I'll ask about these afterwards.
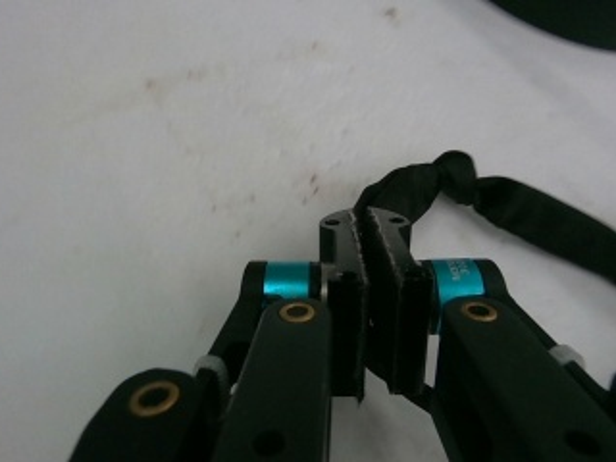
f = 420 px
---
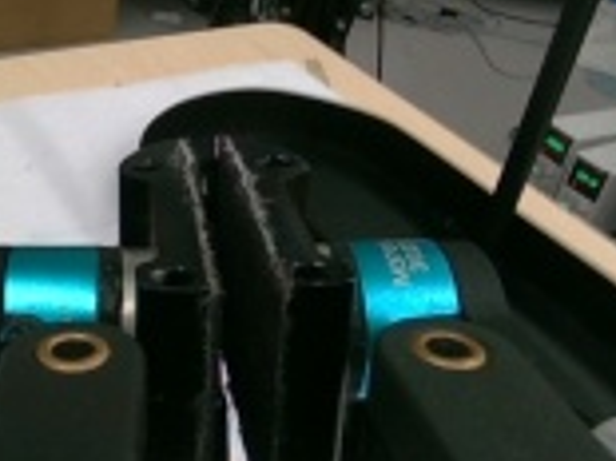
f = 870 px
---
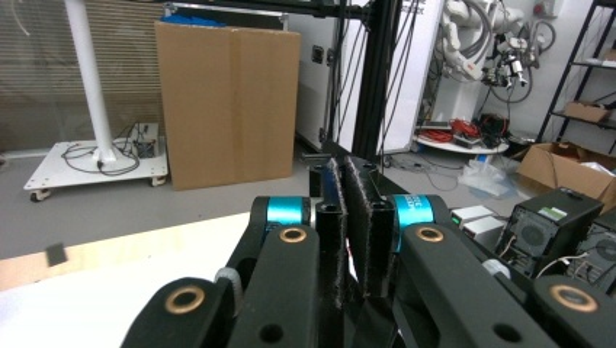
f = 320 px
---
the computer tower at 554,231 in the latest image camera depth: 1179 mm.
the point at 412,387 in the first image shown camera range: 79 mm.
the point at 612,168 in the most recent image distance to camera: 2035 mm.
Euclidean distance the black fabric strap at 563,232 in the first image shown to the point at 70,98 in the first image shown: 171 mm.
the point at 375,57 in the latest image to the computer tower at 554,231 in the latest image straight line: 939 mm.
